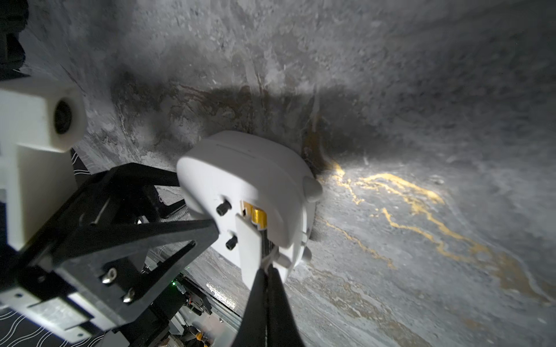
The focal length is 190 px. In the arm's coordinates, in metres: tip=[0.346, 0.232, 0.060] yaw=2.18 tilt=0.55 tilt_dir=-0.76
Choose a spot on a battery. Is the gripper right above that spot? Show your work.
Battery: pixel (259, 217)
Spot straight below the gripper: (284, 258)
Gap right in the image: about -0.015 m
Gap up in the image: about 0.023 m
Image right, in the arm's axes = (cos(yaw), sin(yaw)) = (cos(2.18), sin(2.18)) = (-0.572, 0.820)
Image up, in the arm's axes = (-sin(yaw), cos(yaw)) = (-0.820, -0.572)
Move = gap right * image right + gap up * image up = -0.015 * (-0.572, 0.820) + 0.023 * (-0.820, -0.572) = (-0.010, -0.025) m
New position = tip + move = (0.346, 0.232) + (-0.010, -0.025) = (0.336, 0.207) m
Distance to move = sqrt((-0.010)^2 + (-0.025)^2) = 0.027 m
Lined up (within 0.02 m)? 0.027 >= 0.02, so no
